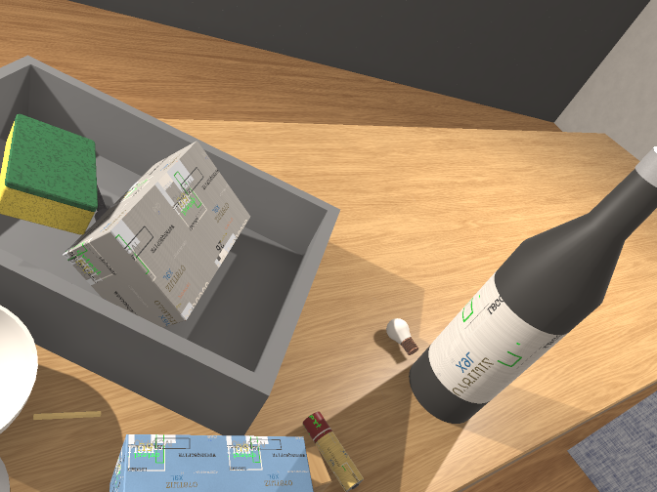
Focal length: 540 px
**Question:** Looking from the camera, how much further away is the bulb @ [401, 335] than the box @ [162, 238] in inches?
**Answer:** roughly 5.5 in

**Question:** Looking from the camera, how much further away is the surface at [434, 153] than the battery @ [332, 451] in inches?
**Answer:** roughly 20.7 in

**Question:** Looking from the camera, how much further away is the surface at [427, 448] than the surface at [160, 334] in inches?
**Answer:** roughly 4.8 in

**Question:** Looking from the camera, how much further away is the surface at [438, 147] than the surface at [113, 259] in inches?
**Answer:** roughly 23.1 in

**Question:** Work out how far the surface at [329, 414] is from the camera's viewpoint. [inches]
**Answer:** roughly 19.3 in

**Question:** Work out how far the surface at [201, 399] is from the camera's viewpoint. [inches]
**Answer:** roughly 16.2 in

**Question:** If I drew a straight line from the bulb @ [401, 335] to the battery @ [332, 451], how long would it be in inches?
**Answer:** roughly 6.6 in

